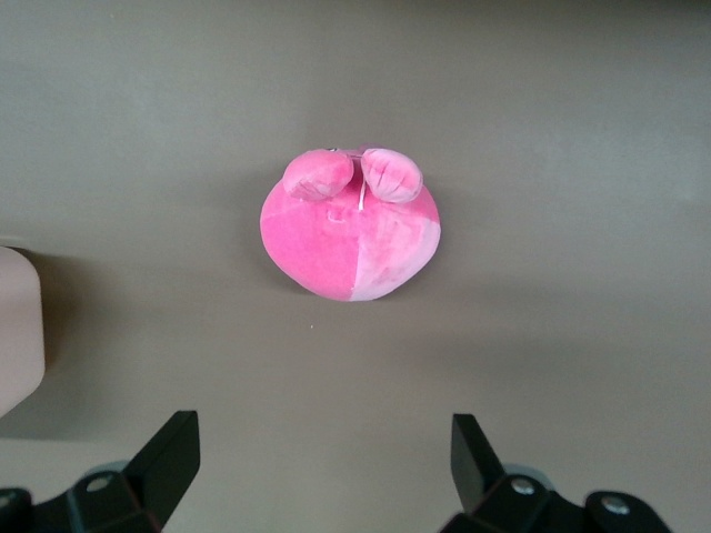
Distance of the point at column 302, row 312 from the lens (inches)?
21.2 inches
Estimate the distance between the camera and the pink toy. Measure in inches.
15.0 inches
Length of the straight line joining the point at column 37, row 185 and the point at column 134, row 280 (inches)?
6.1 inches
